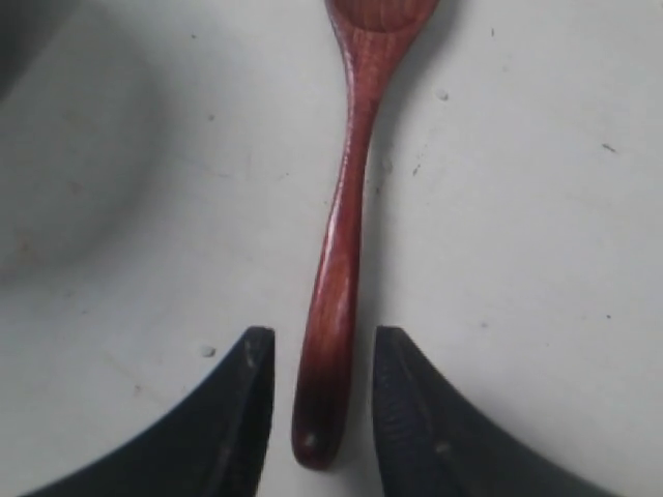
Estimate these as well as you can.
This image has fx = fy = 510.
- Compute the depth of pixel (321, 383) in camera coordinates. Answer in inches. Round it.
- 5 inches.
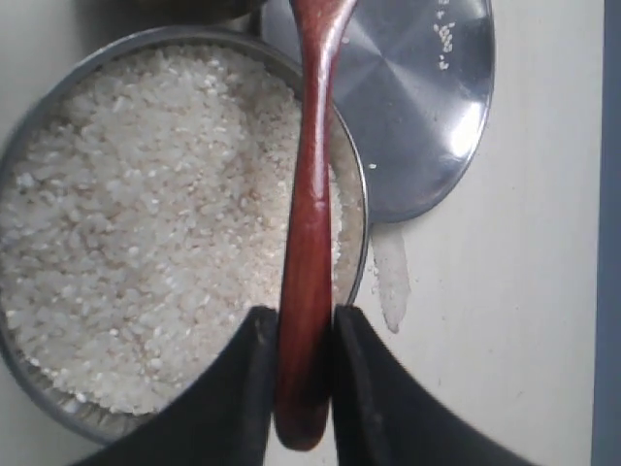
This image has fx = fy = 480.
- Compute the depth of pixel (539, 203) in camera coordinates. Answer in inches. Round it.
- 18 inches.
